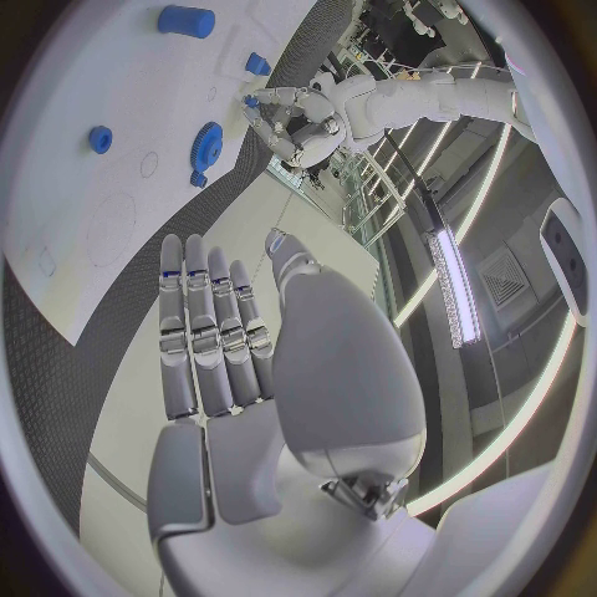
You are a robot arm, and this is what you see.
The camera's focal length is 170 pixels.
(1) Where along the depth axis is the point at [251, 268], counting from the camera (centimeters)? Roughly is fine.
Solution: The point at [251, 268] sits about 97 centimeters away.
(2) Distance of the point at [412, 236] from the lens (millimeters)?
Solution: I'd say 2020 millimeters.
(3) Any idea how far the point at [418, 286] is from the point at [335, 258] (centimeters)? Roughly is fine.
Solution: Roughly 143 centimeters in a straight line.
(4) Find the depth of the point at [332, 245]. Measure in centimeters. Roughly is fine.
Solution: It's roughly 116 centimeters from the lens.
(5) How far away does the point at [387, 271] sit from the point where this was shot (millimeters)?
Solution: It's 2072 millimeters away.
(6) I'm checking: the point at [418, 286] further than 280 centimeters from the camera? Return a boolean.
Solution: False
